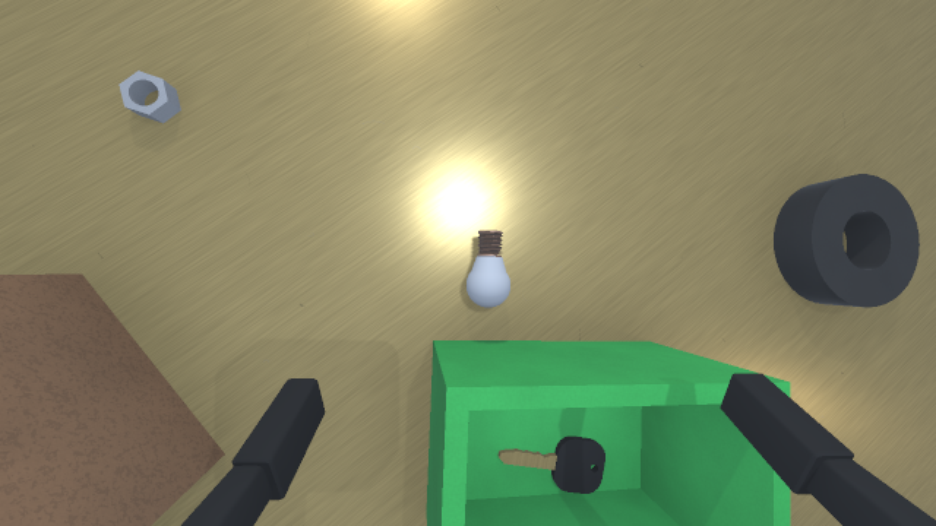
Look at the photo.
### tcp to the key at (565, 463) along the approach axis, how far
Approximately 1.7 inches.

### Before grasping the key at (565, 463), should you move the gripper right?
Yes.

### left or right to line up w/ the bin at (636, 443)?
Right.

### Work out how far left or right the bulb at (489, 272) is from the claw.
Left: 0.2 inches.

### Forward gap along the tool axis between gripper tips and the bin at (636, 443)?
Approximately 2.2 inches.

